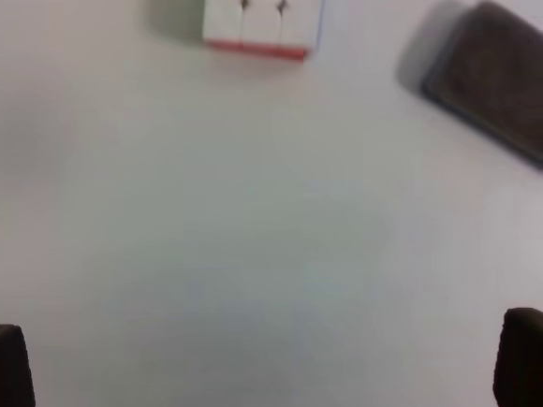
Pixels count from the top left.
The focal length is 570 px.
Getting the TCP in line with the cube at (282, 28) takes 1.6 centimetres right and 5.0 centimetres up.
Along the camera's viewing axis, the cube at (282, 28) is 27.2 centimetres out.
